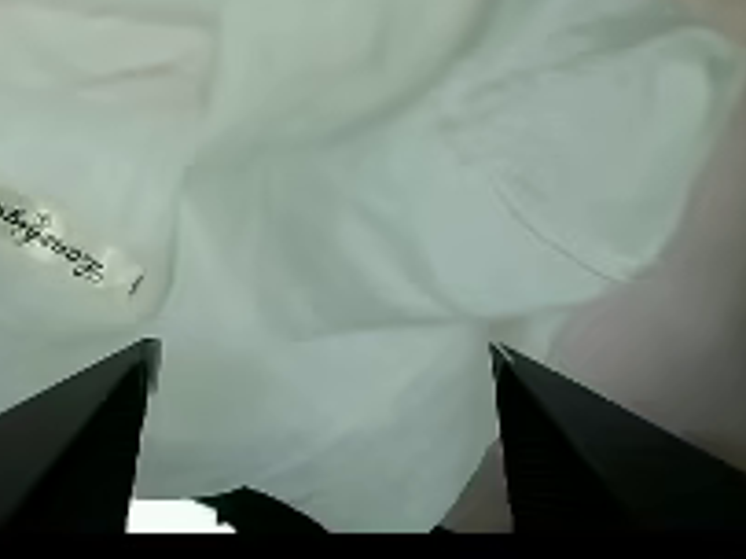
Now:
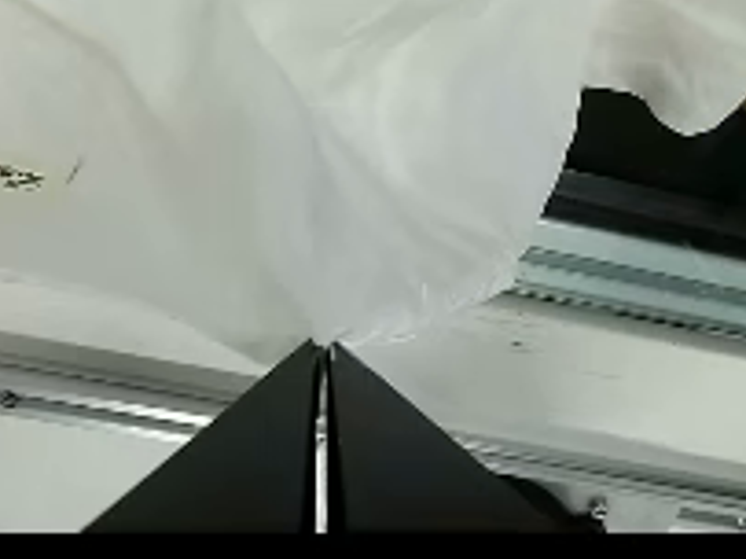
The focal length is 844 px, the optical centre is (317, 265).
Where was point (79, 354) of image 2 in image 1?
out of view
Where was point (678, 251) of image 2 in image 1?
out of view
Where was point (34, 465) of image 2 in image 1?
out of view
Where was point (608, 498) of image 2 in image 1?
out of view
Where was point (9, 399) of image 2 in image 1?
out of view
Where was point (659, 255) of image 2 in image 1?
out of view
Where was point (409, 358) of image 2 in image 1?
out of view
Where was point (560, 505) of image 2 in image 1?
out of view
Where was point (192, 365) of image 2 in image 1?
out of view
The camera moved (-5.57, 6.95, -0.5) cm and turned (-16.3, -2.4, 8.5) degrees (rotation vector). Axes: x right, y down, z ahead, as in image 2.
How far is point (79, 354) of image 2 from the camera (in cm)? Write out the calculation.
In image 1: out of view, so can't triangulate
Estimated depth ≈ 39.7 cm
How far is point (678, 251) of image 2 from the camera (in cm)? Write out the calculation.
In image 1: out of view, so can't triangulate
Estimated depth ≈ 37.3 cm
